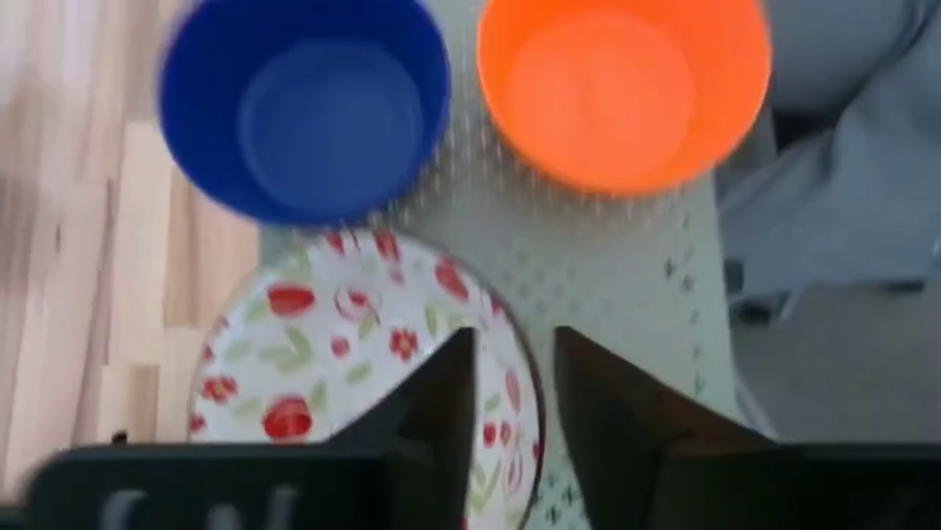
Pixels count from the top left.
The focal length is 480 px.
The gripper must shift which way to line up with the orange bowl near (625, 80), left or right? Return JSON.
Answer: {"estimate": "right"}
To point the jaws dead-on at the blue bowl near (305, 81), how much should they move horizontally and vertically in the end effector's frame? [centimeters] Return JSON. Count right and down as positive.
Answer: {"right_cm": -9.6, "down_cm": -6.3}
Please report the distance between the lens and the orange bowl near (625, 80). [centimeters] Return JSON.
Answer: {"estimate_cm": 22.9}
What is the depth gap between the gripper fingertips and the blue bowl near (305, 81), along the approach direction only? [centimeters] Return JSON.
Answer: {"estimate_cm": 16.0}
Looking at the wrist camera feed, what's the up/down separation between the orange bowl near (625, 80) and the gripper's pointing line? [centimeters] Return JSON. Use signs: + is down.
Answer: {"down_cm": -6.3}
